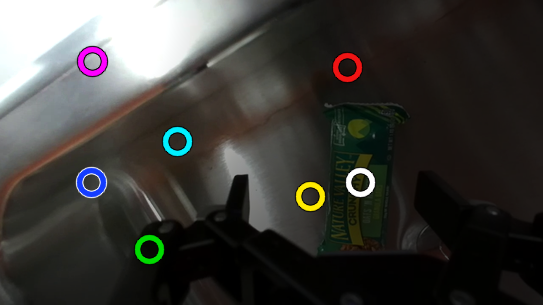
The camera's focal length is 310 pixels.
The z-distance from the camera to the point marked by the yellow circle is 236 millimeters.
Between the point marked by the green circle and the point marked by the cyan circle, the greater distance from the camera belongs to the point marked by the cyan circle.
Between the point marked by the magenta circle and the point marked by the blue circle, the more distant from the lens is the point marked by the blue circle.
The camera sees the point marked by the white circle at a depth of 206 millimeters.
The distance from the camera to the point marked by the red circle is 211 millimeters.
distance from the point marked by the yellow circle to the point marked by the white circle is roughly 45 millimeters
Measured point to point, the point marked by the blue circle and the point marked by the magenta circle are 117 millimeters apart.
